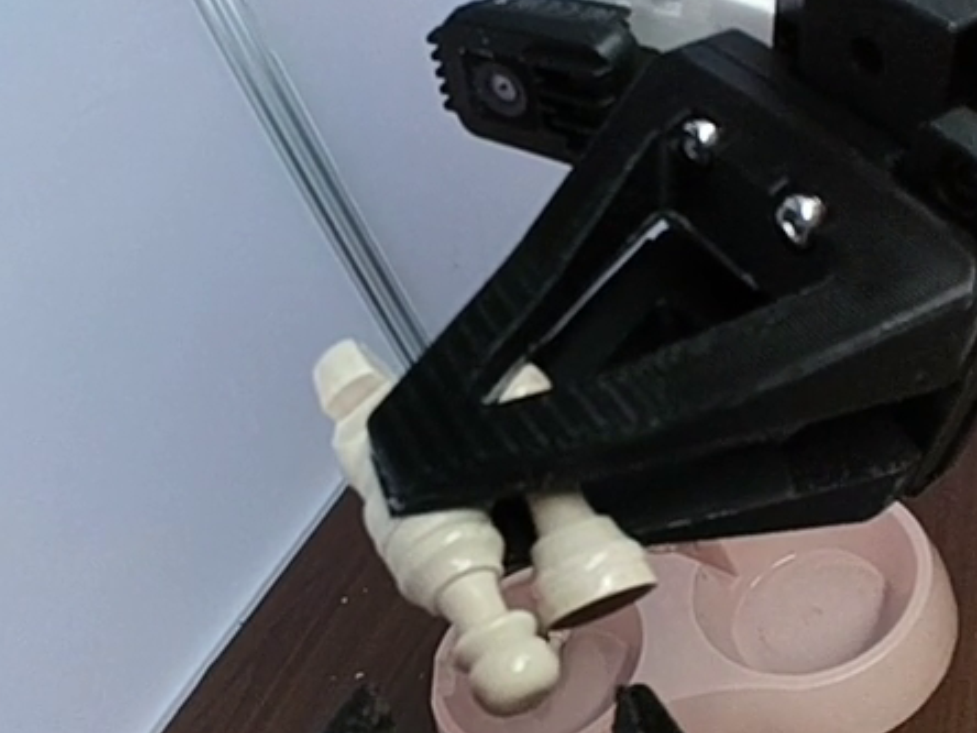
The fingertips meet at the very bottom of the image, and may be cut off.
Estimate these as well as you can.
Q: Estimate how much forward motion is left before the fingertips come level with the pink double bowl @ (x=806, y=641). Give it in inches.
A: I'd say 7.8 inches.
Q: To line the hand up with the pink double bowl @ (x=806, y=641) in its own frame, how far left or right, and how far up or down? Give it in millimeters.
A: The gripper should go 168 millimeters right and 216 millimeters down.
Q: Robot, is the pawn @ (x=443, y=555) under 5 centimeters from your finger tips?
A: yes
